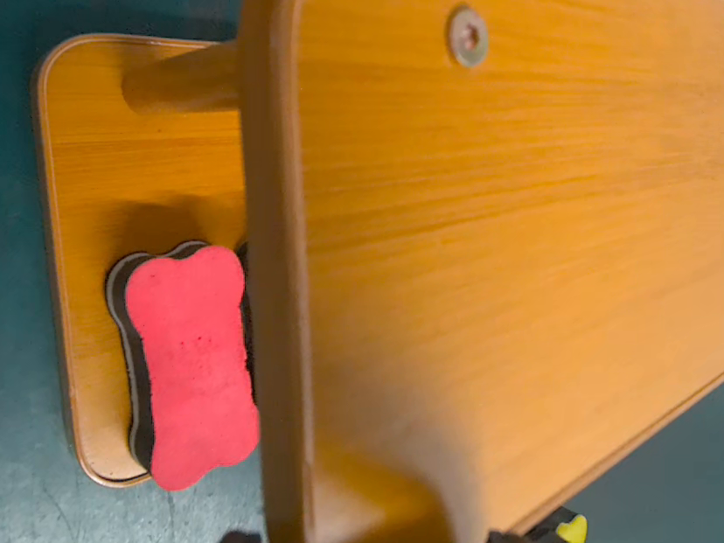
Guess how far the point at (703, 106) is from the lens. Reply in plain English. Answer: The distance between the lens and the point at (703, 106) is 134 mm.
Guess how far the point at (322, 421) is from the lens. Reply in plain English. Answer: The distance between the lens and the point at (322, 421) is 73 mm.
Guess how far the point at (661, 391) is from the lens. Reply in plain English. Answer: The distance between the lens and the point at (661, 391) is 139 mm.
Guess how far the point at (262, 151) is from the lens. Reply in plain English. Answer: The distance between the lens and the point at (262, 151) is 67 mm.
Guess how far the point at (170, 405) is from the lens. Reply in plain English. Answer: The distance between the lens and the point at (170, 405) is 186 mm.
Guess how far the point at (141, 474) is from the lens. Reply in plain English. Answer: The distance between the lens and the point at (141, 474) is 208 mm.
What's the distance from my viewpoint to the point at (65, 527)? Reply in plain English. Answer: The distance from the camera to the point at (65, 527) is 198 mm.
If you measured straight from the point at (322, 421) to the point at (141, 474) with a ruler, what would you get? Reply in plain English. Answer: Between the point at (322, 421) and the point at (141, 474), the distance is 160 mm.
